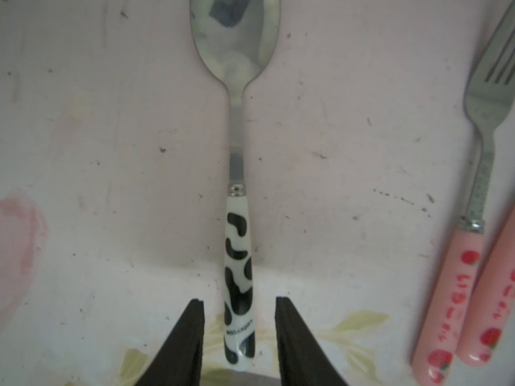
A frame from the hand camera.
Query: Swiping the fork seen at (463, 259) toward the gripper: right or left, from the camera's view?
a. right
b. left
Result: b
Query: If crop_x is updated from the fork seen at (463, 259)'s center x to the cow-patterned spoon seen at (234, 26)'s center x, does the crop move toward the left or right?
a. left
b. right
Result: a
